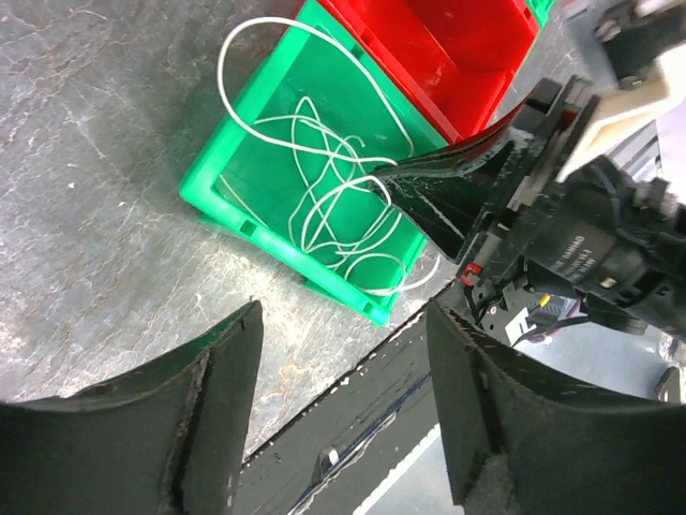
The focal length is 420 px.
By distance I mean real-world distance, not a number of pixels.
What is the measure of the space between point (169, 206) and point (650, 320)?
0.27m

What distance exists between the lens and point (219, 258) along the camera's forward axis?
0.28 m

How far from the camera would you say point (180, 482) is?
7.7 cm

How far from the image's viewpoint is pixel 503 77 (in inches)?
13.16

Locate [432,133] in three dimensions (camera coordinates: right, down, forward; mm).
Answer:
(51, -77, 260)

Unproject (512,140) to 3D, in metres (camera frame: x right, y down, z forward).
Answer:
(0.069, -0.050, 0.178)

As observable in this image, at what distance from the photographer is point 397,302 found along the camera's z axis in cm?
36.5

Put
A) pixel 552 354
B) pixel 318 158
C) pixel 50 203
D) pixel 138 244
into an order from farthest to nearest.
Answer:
pixel 552 354, pixel 318 158, pixel 138 244, pixel 50 203

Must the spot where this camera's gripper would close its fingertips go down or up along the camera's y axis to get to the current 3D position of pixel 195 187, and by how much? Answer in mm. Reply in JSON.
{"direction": "up", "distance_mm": 51}

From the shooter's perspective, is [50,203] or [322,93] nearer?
[50,203]

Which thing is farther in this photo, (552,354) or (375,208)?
(552,354)

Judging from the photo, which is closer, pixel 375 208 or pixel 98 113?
pixel 98 113

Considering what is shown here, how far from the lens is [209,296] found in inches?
10.94

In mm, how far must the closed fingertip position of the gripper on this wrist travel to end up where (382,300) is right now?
120

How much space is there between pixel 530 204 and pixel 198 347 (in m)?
0.14

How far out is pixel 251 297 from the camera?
0.29 m

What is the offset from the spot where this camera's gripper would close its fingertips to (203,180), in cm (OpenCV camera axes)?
(-6.4, -5.5, 4.0)

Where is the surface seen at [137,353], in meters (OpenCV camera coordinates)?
(-0.131, 0.059, 0.259)

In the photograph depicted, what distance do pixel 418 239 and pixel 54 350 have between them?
0.24 m

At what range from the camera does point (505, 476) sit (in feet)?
0.25

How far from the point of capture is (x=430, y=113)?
10.02 inches

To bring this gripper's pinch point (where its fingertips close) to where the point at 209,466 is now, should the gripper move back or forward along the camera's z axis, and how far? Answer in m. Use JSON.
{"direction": "back", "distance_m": 0.057}

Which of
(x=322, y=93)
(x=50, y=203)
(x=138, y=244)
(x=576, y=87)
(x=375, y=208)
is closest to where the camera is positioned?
(x=576, y=87)

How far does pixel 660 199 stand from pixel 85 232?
293mm

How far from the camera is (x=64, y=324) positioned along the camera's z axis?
0.24m

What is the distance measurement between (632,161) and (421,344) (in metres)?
0.41
